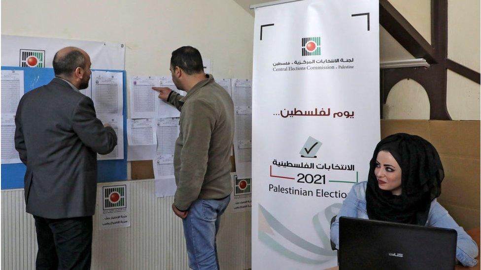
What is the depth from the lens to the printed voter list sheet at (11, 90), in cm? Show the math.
Edges: (11, 69), (11, 115)
Real size across the line of sight ≈ 27.5 cm
Size in pixels = 115 - 69 = 46 px
Focal length ≈ 410 px
Distance = focal length * real size / size in pixels = 410 * 27.5 / 46 = 245.1 cm
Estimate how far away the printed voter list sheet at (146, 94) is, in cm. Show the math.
Edges: (144, 76), (144, 118)
Real size across the line of sight ≈ 29.5 cm
Size in pixels = 118 - 76 = 42 px
Distance = focal length * real size / size in pixels = 410 * 29.5 / 42 = 288.0 cm
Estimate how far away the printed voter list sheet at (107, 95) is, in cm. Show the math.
Edges: (107, 71), (107, 113)
Real size across the line of sight ≈ 28.5 cm
Size in pixels = 113 - 71 = 42 px
Distance = focal length * real size / size in pixels = 410 * 28.5 / 42 = 278.2 cm
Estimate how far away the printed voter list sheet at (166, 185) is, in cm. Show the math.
Edges: (155, 187), (176, 187)
Real size across the line of sight ≈ 15.2 cm
Size in pixels = 176 - 155 = 21 px
Distance = focal length * real size / size in pixels = 410 * 15.2 / 21 = 296.8 cm
